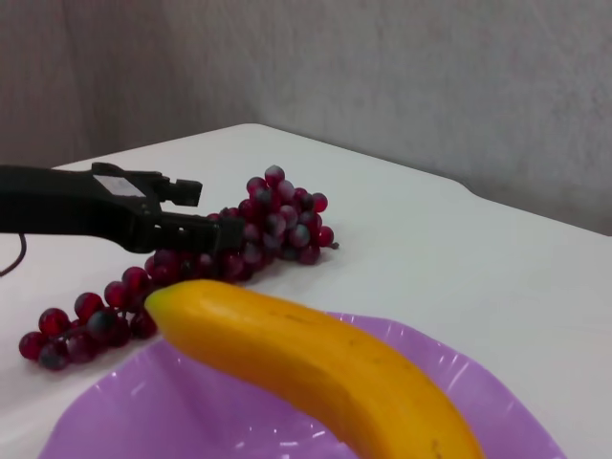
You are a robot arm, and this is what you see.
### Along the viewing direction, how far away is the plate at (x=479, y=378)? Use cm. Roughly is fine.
32

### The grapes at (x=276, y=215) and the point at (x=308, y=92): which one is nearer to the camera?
grapes at (x=276, y=215)

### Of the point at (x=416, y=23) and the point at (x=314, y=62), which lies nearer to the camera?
point at (x=416, y=23)

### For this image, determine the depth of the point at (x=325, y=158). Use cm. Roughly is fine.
80

